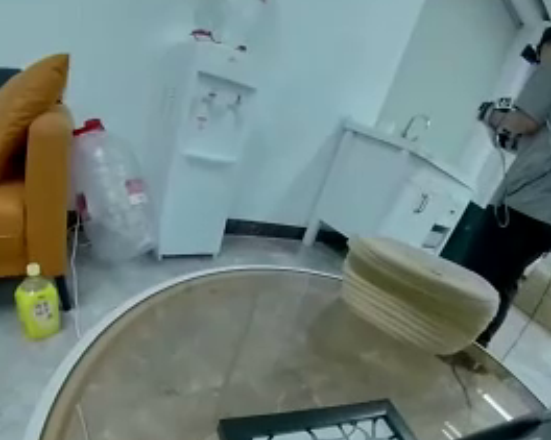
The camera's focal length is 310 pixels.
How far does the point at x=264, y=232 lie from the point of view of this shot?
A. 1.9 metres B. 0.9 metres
A
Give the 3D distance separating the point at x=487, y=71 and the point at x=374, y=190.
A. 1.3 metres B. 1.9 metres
B
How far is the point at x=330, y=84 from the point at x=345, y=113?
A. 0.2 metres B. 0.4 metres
A
